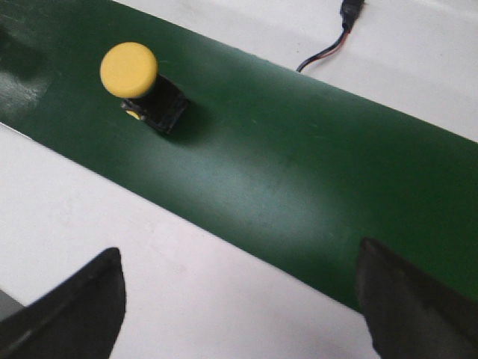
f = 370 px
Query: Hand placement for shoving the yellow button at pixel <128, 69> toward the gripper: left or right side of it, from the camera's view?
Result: left
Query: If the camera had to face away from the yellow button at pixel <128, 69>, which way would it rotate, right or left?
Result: right
